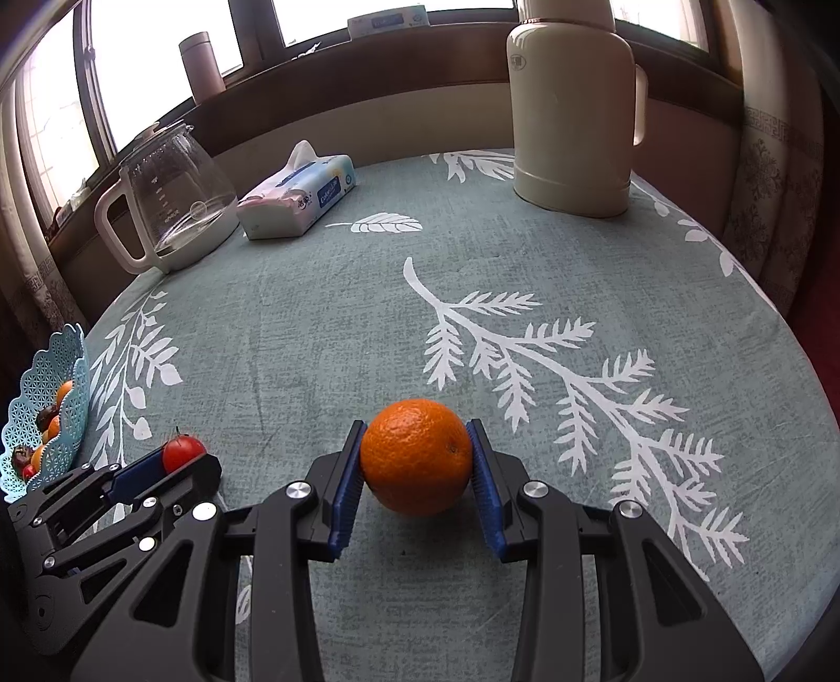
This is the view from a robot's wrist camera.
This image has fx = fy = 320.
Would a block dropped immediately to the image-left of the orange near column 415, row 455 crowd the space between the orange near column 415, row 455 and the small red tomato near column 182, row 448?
Yes.
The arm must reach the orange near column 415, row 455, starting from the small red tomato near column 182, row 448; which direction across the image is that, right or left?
Right.
